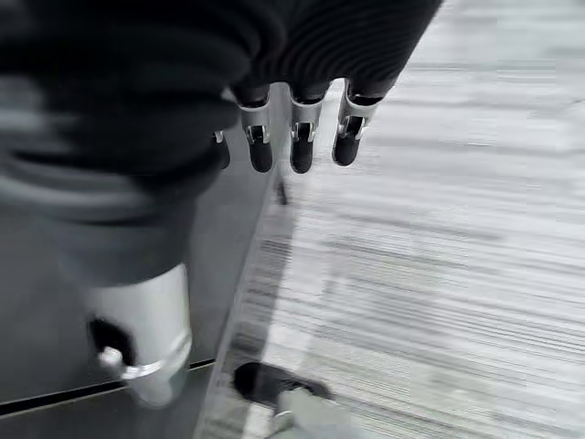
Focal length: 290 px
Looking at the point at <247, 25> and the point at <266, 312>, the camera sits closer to the point at <247, 25>.
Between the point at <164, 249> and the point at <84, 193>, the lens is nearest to the point at <84, 193>.
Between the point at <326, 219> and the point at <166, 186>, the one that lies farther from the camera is the point at <326, 219>.
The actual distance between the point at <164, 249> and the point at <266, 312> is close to 0.566 meters.
